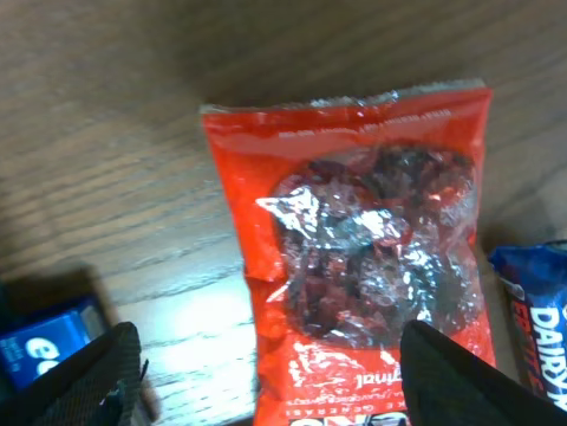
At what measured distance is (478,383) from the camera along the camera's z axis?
2.52 inches

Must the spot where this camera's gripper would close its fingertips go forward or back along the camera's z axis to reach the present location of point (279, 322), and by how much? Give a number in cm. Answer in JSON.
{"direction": "forward", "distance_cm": 5.6}

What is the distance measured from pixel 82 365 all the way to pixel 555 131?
0.648 feet

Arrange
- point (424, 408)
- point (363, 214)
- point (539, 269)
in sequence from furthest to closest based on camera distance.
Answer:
1. point (539, 269)
2. point (363, 214)
3. point (424, 408)

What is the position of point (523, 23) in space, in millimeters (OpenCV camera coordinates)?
(99, -78, 161)

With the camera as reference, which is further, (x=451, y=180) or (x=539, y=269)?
(x=539, y=269)

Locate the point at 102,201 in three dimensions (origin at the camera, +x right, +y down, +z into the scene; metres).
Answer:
(-0.079, -0.005, 0.162)

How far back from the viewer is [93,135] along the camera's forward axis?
15.7 centimetres

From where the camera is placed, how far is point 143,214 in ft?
0.541

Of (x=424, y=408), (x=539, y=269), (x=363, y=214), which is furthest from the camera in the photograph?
(x=539, y=269)

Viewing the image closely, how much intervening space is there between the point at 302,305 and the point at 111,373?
0.082 meters

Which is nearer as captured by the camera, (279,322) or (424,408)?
(424,408)

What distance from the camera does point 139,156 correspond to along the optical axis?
0.524 ft

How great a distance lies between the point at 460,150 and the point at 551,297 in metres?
0.074

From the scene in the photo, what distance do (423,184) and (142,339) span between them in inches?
5.55

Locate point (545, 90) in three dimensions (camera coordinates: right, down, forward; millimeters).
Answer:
(112, -52, 167)

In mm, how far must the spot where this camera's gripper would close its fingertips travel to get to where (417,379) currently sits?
35

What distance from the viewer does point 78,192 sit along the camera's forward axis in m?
0.161

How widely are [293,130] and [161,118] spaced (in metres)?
0.057

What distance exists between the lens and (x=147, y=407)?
185 millimetres

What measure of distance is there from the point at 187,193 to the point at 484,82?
13.5 cm

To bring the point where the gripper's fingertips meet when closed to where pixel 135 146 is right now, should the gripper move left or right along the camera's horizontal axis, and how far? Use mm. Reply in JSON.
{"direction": "left", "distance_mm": 58}

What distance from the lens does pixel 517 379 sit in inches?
7.73

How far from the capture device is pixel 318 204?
0.461 feet

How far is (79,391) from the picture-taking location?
68 mm

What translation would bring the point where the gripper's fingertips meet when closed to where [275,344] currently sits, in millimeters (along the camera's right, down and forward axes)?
(1, 18, 58)
